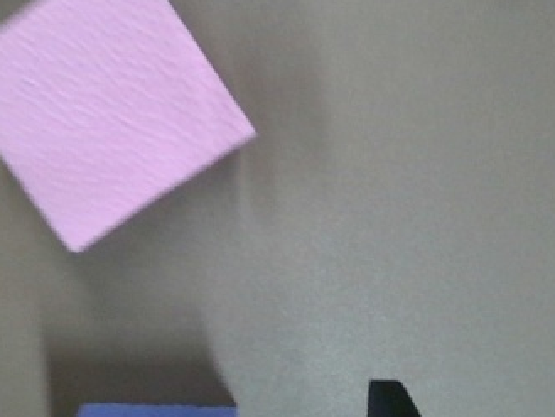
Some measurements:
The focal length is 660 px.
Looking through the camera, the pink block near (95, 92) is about 17.0 cm away.
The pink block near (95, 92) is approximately 5.9 cm in width.
